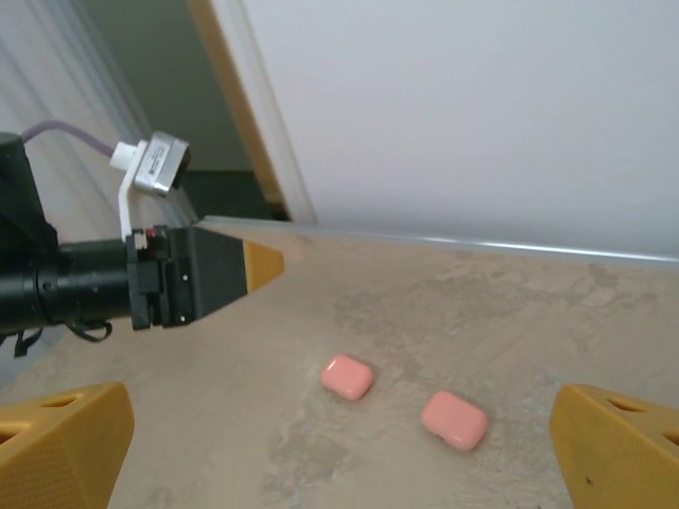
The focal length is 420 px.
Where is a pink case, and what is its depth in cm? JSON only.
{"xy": [451, 418], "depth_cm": 40.2}
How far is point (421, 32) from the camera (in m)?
0.55
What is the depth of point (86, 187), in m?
0.79
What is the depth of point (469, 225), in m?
0.72
